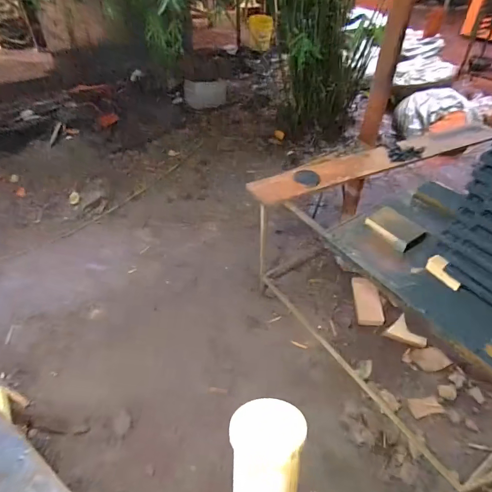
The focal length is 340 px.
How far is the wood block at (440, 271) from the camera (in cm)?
99.9
